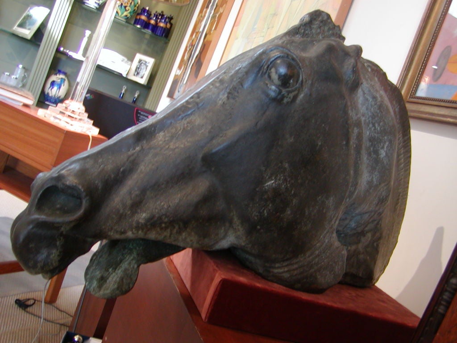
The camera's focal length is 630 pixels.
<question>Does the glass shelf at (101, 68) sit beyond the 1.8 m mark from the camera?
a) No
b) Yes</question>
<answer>b</answer>
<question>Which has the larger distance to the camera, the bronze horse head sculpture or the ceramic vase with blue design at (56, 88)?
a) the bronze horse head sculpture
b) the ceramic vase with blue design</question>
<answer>b</answer>
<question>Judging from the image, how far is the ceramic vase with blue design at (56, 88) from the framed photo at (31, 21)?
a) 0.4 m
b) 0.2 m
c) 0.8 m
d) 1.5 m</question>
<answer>a</answer>
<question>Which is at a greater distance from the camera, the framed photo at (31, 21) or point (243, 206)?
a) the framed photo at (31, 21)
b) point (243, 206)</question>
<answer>a</answer>
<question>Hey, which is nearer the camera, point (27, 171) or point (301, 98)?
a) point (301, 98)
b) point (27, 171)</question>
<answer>a</answer>
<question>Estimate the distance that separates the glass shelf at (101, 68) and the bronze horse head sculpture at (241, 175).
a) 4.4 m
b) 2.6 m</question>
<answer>b</answer>
